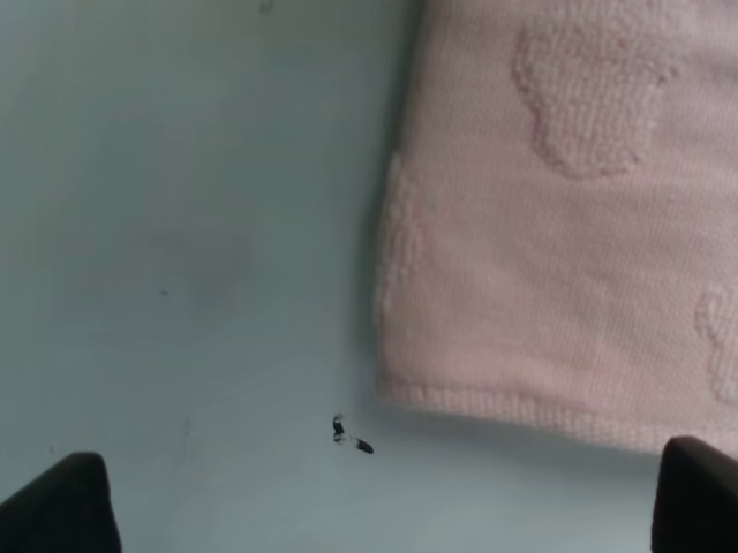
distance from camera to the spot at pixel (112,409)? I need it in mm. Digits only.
174

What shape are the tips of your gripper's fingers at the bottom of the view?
They are rounded and taper toward the end.

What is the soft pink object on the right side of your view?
It is a pink cloth, like a towel, with raised fuzzy patches.

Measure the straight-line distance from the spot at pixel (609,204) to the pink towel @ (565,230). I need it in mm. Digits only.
11

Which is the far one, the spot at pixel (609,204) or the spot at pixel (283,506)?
spot at pixel (283,506)

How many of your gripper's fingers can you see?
Two fingers.

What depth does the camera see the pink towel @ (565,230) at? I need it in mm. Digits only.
154

